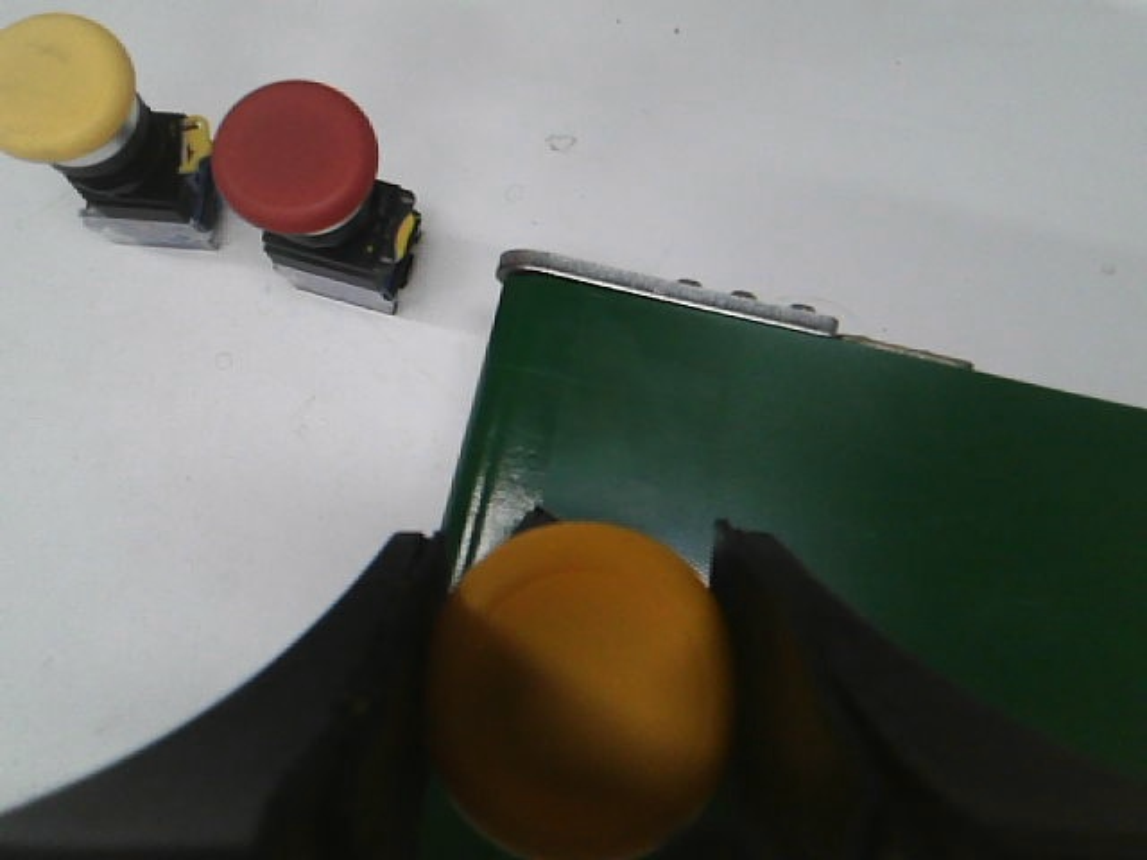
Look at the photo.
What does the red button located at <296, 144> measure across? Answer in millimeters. 37
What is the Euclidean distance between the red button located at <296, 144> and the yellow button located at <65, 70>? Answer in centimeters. 5.7
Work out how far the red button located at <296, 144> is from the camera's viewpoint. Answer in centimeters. 20.5
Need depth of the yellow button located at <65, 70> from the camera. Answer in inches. 8.2
